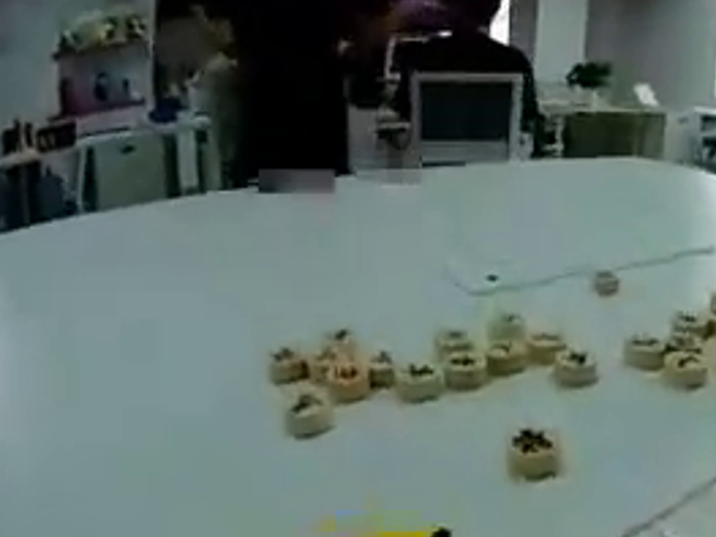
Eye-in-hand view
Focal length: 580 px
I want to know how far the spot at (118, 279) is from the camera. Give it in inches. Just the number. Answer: 22.9
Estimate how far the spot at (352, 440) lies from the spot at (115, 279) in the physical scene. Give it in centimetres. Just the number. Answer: 39.7
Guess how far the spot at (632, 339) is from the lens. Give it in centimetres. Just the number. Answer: 33.8
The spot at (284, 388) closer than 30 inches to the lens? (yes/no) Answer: yes
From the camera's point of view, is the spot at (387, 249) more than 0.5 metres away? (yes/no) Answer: yes
